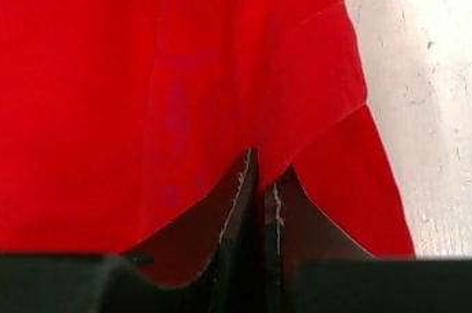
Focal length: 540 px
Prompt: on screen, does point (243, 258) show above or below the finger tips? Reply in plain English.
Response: In the image, point (243, 258) is below the finger tips.

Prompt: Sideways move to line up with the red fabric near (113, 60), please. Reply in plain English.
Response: In the left-right direction, the red fabric near (113, 60) is displaced from the claw by 0.074 meters to the left.

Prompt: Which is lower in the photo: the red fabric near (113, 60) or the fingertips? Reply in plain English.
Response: The fingertips are lower in the photo.

